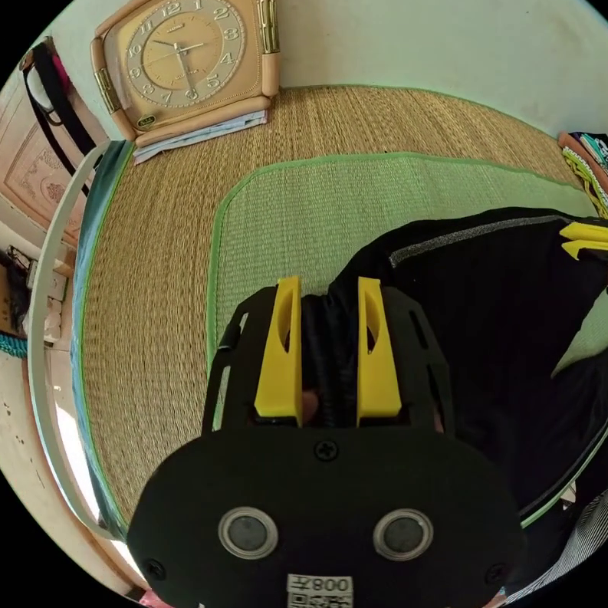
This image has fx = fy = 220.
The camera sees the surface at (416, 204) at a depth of 0.305 m.
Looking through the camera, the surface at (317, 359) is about 0.233 m away.
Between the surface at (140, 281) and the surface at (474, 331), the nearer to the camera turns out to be the surface at (474, 331).
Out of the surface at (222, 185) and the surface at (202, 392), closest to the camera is the surface at (202, 392).
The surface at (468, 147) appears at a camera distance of 0.328 m.
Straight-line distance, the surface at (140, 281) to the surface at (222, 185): 0.228 m.
